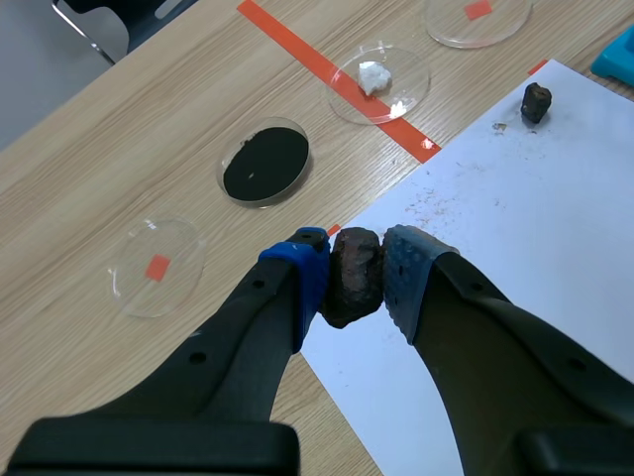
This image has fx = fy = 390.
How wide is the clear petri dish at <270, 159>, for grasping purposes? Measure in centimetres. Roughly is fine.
roughly 9 cm
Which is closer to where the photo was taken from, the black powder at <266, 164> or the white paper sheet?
the white paper sheet
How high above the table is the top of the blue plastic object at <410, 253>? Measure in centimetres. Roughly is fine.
roughly 16 cm
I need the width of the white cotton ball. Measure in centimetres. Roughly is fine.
roughly 3 cm
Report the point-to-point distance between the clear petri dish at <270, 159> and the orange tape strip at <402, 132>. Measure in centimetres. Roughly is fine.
roughly 12 cm
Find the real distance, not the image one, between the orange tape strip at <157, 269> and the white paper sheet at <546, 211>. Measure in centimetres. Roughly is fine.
roughly 31 cm
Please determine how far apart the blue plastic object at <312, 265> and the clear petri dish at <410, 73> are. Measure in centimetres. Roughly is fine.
roughly 29 cm
